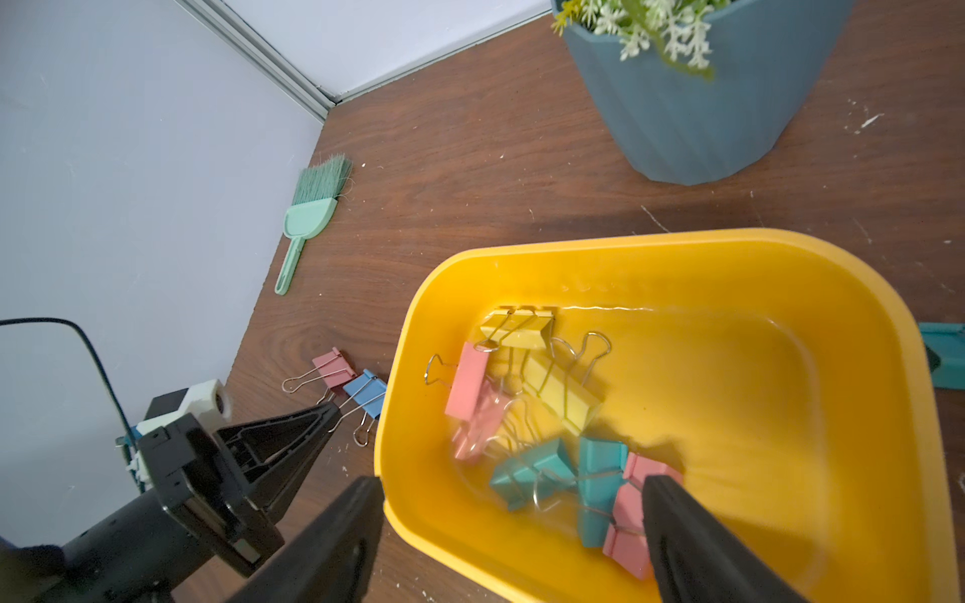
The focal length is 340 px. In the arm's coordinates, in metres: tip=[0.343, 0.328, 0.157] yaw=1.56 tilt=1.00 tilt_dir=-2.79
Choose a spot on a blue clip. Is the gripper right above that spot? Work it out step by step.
Blue clip: pixel (604, 455)
Spot straight below the gripper: (604, 489)
Error right in the image ≈ 0.002 m
Error up in the image ≈ 0.017 m
Image right, in the arm's axes = (cos(yaw), sin(yaw)) = (cos(1.56), sin(1.56)) = (0.011, 1.000)
Image up, in the arm's axes = (-sin(yaw), cos(yaw)) = (-1.000, 0.011)
Move = error right × image right + error up × image up = 0.002 × (0.011, 1.000) + 0.017 × (-1.000, 0.011) = (-0.017, 0.002) m
New position = tip + move = (0.343, 0.328) + (-0.017, 0.002) = (0.326, 0.330) m
Length of the move = √((-0.017)² + 0.002²) = 0.017 m
Lined up (within 0.02 m)? 0.017 < 0.02, so yes
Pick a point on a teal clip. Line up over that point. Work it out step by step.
Teal clip: pixel (544, 461)
Spot straight below the gripper: (604, 489)
Error right in the image ≈ -0.033 m
Error up in the image ≈ 0.014 m
Image right, in the arm's axes = (cos(yaw), sin(yaw)) = (cos(1.56), sin(1.56)) = (0.011, 1.000)
Image up, in the arm's axes = (-sin(yaw), cos(yaw)) = (-1.000, 0.011)
Move = error right × image right + error up × image up = -0.033 × (0.011, 1.000) + 0.014 × (-1.000, 0.011) = (-0.014, -0.033) m
New position = tip + move = (0.343, 0.328) + (-0.014, -0.033) = (0.329, 0.295) m
Length of the move = √((-0.014)² + (-0.033)²) = 0.036 m
Lined up to begin with (within 0.02 m)? 0.036 ≥ 0.02, so no
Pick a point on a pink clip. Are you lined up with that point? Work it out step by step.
Pink clip: pixel (470, 371)
Spot straight below the gripper: (604, 489)
Error right in the image ≈ -0.088 m
Error up in the image ≈ 0.072 m
Image right, in the arm's axes = (cos(yaw), sin(yaw)) = (cos(1.56), sin(1.56)) = (0.011, 1.000)
Image up, in the arm's axes = (-sin(yaw), cos(yaw)) = (-1.000, 0.011)
Move = error right × image right + error up × image up = -0.088 × (0.011, 1.000) + 0.072 × (-1.000, 0.011) = (-0.073, -0.087) m
New position = tip + move = (0.343, 0.328) + (-0.073, -0.087) = (0.270, 0.241) m
Length of the move = √((-0.073)² + (-0.087)²) = 0.114 m
Lined up (within 0.02 m)? 0.114 ≥ 0.02, so no
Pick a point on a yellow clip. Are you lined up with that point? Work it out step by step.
Yellow clip: pixel (524, 327)
Spot straight below the gripper: (604, 489)
Error right in the image ≈ -0.043 m
Error up in the image ≈ 0.097 m
Image right, in the arm's axes = (cos(yaw), sin(yaw)) = (cos(1.56), sin(1.56)) = (0.011, 1.000)
Image up, in the arm's axes = (-sin(yaw), cos(yaw)) = (-1.000, 0.011)
Move = error right × image right + error up × image up = -0.043 × (0.011, 1.000) + 0.097 × (-1.000, 0.011) = (-0.097, -0.042) m
New position = tip + move = (0.343, 0.328) + (-0.097, -0.042) = (0.246, 0.286) m
Length of the move = √((-0.097)² + (-0.042)²) = 0.106 m
Lined up (within 0.02 m)? 0.106 ≥ 0.02, so no
